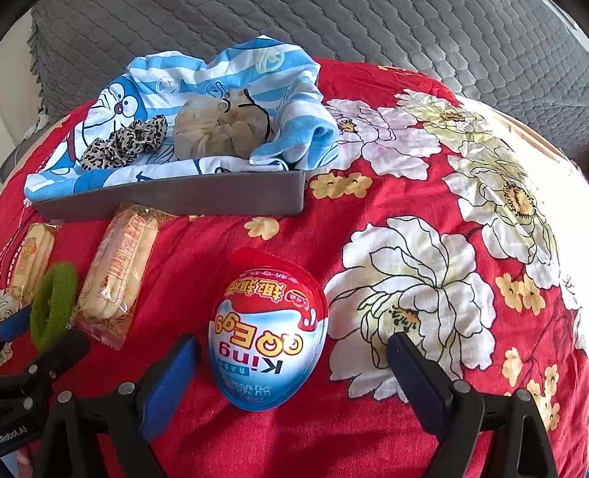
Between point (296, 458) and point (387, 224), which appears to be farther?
point (387, 224)

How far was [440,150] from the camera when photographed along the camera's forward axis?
0.200 meters

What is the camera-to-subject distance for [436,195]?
16.1 cm

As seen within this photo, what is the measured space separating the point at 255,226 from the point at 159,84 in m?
0.286

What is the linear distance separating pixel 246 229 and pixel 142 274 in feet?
0.242

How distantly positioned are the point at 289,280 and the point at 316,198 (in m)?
0.081

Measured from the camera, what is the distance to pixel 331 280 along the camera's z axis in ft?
0.422

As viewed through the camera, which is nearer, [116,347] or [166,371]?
[166,371]

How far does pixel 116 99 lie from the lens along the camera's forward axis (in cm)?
25.4

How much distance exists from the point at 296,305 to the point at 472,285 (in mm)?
108

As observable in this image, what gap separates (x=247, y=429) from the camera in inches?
3.47

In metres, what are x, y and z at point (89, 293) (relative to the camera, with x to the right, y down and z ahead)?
(-0.123, 0.028, 0.108)

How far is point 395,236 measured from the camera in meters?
0.138

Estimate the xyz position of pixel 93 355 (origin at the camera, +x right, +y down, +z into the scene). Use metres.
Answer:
(-0.128, 0.069, 0.105)

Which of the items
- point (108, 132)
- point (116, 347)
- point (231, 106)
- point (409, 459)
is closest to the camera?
point (409, 459)

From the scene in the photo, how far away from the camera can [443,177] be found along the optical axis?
17.4 centimetres

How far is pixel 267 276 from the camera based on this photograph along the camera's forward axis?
0.099 meters
